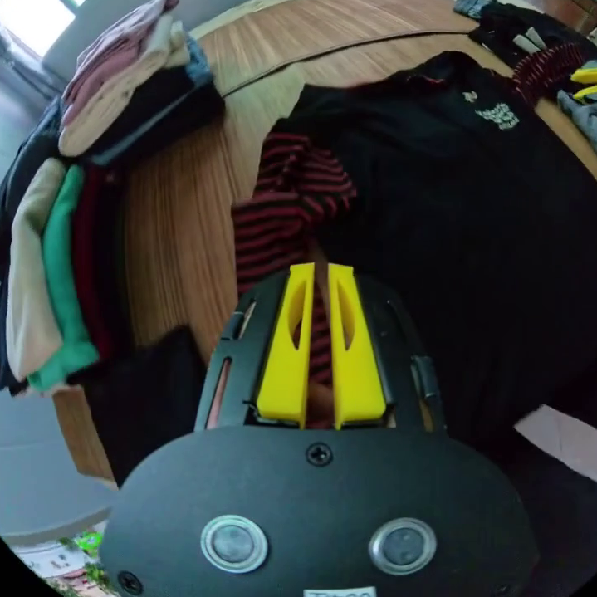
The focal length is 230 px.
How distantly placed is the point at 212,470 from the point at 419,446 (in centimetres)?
5.2

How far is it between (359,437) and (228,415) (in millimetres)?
37

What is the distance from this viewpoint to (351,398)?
6.7 cm

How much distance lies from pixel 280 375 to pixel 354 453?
33 millimetres

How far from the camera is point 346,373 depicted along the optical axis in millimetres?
74

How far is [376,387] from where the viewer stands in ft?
0.229

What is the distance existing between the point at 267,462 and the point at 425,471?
0.126 feet

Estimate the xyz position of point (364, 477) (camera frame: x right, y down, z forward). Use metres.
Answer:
(0.014, 0.043, 0.045)

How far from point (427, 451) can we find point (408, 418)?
0.044ft

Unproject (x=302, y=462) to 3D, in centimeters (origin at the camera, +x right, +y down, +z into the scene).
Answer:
(0.0, 4.0, 4.9)

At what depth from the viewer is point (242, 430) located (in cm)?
5.5

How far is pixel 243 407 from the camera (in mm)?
65

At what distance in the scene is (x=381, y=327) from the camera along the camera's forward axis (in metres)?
0.086

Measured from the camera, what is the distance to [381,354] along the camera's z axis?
0.078 meters

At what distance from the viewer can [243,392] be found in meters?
0.069

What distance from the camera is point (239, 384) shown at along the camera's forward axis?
0.233 ft

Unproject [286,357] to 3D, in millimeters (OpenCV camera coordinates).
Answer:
(-4, 20, 79)
